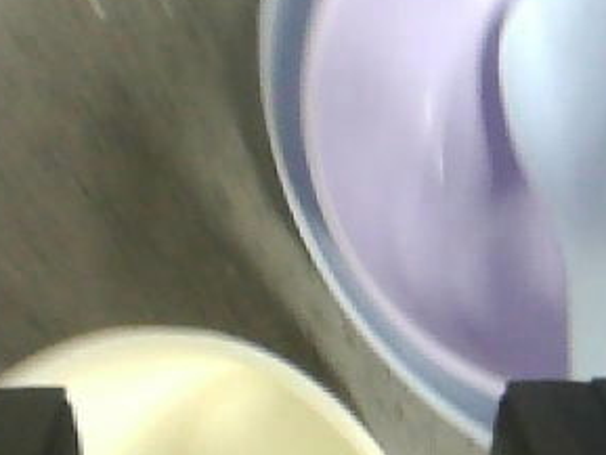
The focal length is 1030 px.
The camera's distance to the pale spoon at (577, 154) comes out to 27.4 centimetres.
The distance separating the spot at pixel (604, 11) and the pale spoon at (577, 154) is roughly 4.1 centimetres.
From the lens, the spot at pixel (118, 445) is about 25.0 centimetres away.
The spot at pixel (604, 11) sits 28.1 centimetres from the camera.
The distance separating the spot at pixel (124, 296) and the spot at pixel (177, 170) is roughly 4.0 centimetres.
The range from the camera to the spot at pixel (160, 267) is 30.0 centimetres.
Between the spot at pixel (124, 296) and the spot at pixel (592, 365), the one that comes first in depth is the spot at pixel (592, 365).
